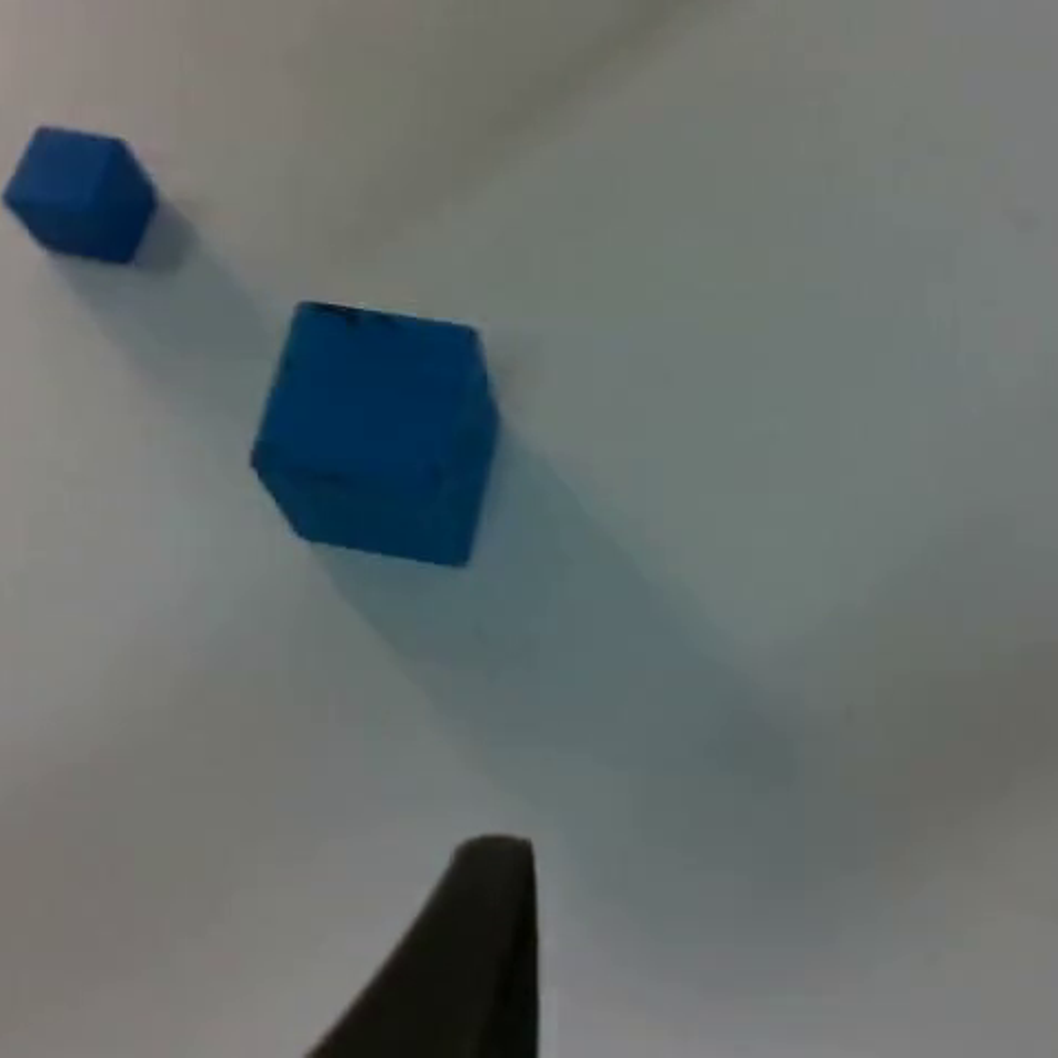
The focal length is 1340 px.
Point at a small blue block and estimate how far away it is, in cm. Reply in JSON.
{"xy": [80, 192], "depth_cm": 40.2}
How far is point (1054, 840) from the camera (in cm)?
33.7
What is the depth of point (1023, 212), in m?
0.411
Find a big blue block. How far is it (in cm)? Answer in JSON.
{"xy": [375, 446], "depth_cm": 33.8}
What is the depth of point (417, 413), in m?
0.342
